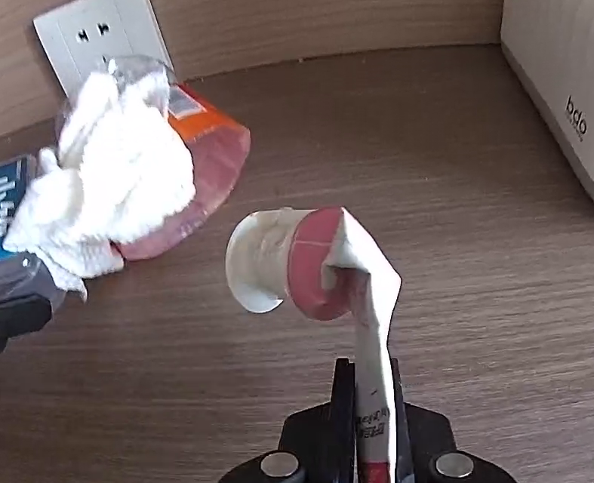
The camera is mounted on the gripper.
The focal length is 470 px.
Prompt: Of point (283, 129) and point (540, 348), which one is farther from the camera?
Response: point (283, 129)

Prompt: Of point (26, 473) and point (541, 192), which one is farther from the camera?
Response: point (541, 192)

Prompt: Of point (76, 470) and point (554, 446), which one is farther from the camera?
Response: point (76, 470)

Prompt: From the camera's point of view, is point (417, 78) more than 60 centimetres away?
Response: nope

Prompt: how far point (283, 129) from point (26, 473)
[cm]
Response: roughly 20.6 centimetres

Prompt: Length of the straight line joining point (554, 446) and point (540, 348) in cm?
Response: roughly 3.5 centimetres

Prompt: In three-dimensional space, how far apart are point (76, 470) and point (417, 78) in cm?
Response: roughly 26.0 centimetres

